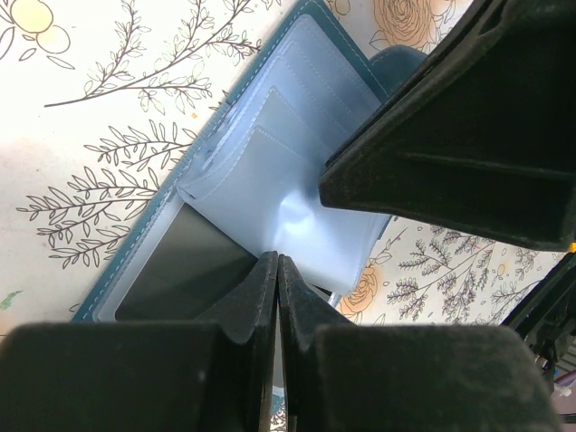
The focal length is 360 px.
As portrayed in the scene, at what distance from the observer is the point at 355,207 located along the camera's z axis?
0.135 m

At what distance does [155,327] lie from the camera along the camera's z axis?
0.033 m

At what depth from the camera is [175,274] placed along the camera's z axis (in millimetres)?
135

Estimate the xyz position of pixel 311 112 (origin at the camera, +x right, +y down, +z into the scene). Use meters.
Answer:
(0.009, -0.041, 0.143)

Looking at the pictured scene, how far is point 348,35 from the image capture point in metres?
0.148

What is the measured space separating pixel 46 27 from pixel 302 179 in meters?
0.098

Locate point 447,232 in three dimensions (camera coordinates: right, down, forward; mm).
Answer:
(99, 10, 220)

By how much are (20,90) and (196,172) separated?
5.6cm

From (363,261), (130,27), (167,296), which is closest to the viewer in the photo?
(130,27)

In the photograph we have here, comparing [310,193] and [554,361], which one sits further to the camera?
[554,361]

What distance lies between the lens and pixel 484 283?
25.2 cm

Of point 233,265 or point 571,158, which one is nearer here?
point 571,158

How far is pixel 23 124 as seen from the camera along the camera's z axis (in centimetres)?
10.4

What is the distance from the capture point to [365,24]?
0.161 m

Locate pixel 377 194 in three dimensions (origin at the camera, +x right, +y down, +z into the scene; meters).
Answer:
(0.032, -0.008, 0.128)

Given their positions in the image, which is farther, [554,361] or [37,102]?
[554,361]

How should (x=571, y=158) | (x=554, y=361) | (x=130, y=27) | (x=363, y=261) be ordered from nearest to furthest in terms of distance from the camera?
(x=571, y=158) → (x=130, y=27) → (x=363, y=261) → (x=554, y=361)

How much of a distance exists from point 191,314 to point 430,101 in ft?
0.375

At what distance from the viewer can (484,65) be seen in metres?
0.090

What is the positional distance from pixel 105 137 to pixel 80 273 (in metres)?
0.047

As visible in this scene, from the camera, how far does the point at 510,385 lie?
3.1cm

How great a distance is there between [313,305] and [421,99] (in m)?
0.065

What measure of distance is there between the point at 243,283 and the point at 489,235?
3.08 inches
